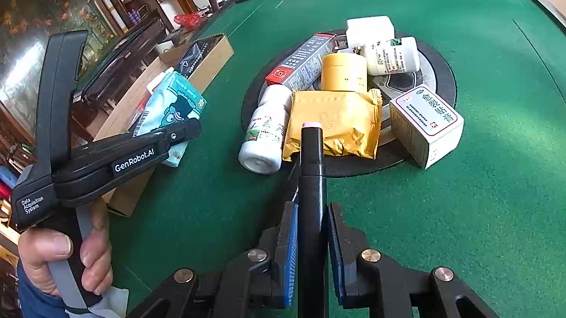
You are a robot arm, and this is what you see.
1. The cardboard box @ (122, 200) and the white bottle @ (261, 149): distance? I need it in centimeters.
They're about 19.0 cm apart.
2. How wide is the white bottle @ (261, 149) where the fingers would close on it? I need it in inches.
1.2 in, roughly.
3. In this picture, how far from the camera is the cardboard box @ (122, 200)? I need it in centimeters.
The camera is 20.9 cm from the cardboard box @ (122, 200).
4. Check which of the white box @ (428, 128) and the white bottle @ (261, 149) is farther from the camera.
The white bottle is deeper.
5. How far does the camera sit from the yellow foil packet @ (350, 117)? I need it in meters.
Approximately 0.178 m.
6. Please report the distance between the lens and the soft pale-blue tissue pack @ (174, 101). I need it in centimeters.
Approximately 18.2 cm.
